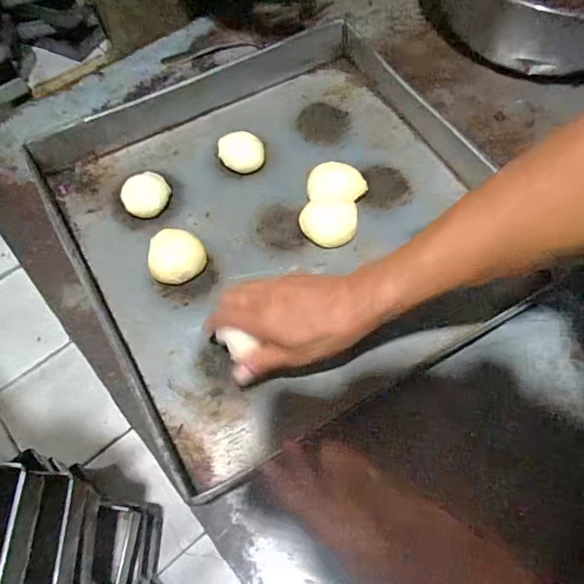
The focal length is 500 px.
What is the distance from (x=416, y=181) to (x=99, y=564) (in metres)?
0.716

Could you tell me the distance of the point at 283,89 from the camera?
675 millimetres

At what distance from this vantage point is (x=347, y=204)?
58.4 centimetres

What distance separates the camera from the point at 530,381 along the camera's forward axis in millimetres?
507

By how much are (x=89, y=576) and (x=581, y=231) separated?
0.755 meters

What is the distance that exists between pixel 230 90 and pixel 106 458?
2.816 ft

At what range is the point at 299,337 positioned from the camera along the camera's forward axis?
1.386ft

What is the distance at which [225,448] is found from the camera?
1.535 ft

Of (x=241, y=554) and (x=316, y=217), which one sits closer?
(x=241, y=554)

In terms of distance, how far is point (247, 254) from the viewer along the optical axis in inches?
22.61

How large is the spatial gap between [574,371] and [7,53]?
1.903 meters

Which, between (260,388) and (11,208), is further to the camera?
(11,208)

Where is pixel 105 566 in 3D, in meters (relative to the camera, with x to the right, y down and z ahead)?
(-0.283, 0.417, 0.761)

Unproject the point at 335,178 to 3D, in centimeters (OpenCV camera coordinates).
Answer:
(5.2, -13.5, 59.4)

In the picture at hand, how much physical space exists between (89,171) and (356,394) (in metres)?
0.418

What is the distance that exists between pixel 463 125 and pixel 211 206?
34.2 cm

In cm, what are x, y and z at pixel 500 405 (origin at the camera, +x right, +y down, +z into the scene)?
(20.8, 11.3, 49.9)

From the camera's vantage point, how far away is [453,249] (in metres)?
0.361

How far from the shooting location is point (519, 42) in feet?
2.153

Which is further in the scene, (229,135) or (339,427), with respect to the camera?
(229,135)

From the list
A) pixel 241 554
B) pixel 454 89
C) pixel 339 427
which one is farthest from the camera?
pixel 454 89

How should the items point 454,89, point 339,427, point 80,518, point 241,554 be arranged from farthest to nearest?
point 80,518 > point 454,89 > point 339,427 > point 241,554

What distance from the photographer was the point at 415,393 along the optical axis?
50.7 centimetres
